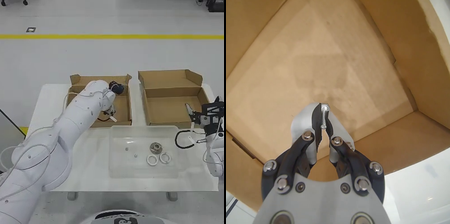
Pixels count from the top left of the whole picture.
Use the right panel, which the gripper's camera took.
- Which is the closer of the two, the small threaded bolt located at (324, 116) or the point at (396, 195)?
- Going with the small threaded bolt located at (324, 116).
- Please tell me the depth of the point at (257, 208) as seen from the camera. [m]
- Roughly 0.160 meters.
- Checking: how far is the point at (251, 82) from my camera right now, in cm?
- It's about 13.8 centimeters away.
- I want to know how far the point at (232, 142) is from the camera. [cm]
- 16.9 centimeters from the camera.
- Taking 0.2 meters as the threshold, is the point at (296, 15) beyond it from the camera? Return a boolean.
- False
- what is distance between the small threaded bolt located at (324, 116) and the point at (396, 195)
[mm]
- My estimate is 248 millimeters.
